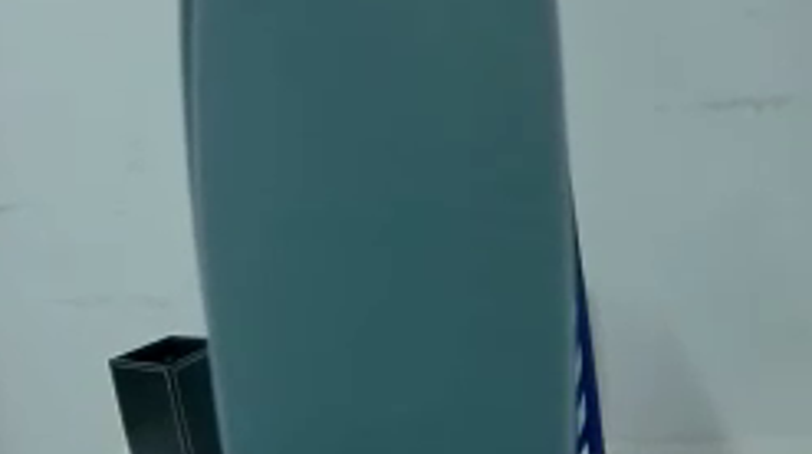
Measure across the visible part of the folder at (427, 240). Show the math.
Physical size ≈ 4.8 cm
Opposite edges: (198, 258), (572, 229)
Apparent size = √((572 - 198)² + (258 - 229)²) = 375 px
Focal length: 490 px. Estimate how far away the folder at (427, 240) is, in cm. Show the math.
Distance = focal length × physical size / apparent size = 490 × 4.8 / 375 = 6.3 cm
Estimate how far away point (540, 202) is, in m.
0.06
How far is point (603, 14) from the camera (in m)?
0.41
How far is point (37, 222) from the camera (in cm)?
63.0
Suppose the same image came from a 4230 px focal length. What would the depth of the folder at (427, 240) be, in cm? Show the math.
Distance = focal length × physical size / apparent size = 4230 × 4.8 / 375 = 54.1 cm
